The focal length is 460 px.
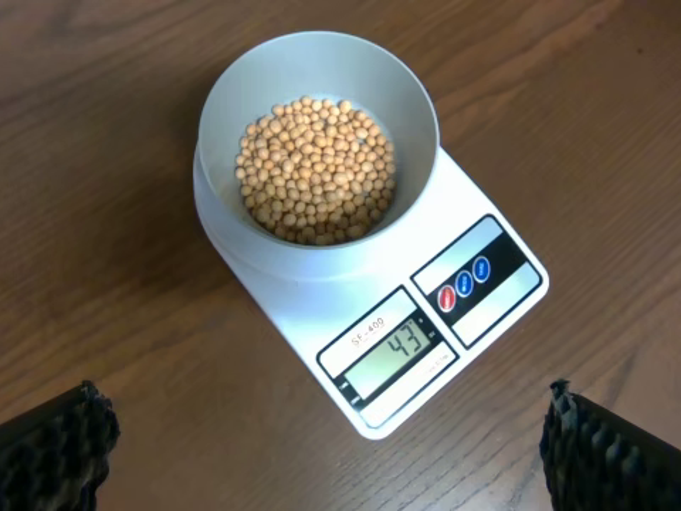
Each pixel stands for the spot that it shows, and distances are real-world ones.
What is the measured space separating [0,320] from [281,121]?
0.696ft

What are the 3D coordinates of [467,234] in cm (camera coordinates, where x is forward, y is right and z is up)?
(28.7, 7.8, 1.3)

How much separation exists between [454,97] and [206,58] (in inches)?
7.15

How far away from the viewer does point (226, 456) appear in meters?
0.267

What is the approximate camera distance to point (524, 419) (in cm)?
28.1

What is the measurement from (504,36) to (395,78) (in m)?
0.156

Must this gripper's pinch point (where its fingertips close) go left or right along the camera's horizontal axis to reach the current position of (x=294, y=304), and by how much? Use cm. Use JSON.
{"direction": "left", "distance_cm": 2.4}

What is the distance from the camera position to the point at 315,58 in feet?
0.827

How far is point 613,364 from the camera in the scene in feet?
0.958

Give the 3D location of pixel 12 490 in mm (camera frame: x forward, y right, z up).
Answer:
(68, -50, -36)

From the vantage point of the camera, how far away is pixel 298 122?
270 mm

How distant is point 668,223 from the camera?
1.043 ft

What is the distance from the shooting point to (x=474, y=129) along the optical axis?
0.328 meters

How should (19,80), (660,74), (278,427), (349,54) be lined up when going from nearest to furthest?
(349,54) → (278,427) → (19,80) → (660,74)

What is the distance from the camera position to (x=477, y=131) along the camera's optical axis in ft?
1.076

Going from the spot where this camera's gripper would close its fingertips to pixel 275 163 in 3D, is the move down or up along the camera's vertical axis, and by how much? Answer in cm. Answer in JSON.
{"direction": "up", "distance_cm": 8.5}

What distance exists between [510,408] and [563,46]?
0.882 feet

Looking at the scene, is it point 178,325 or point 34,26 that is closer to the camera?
point 178,325

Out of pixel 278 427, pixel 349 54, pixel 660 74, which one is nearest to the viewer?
pixel 349 54

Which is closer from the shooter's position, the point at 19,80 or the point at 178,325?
the point at 178,325

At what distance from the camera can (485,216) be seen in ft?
0.953

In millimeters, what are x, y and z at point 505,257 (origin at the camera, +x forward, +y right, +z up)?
(288, 103, -1)

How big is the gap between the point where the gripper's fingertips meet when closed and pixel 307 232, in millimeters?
167

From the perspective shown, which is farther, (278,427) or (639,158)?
(639,158)

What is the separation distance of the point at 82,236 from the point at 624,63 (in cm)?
40.8

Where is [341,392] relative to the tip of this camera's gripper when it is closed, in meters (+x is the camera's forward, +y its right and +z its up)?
(0.167, 0.003, -0.044)

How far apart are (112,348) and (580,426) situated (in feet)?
0.876
